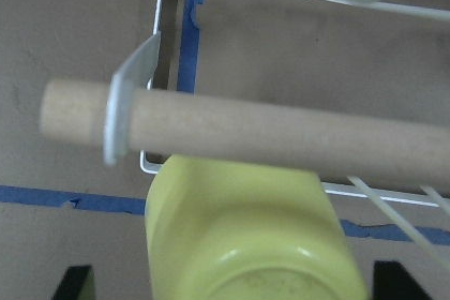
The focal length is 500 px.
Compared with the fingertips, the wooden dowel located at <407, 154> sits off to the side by 3.3 centimeters to the right.
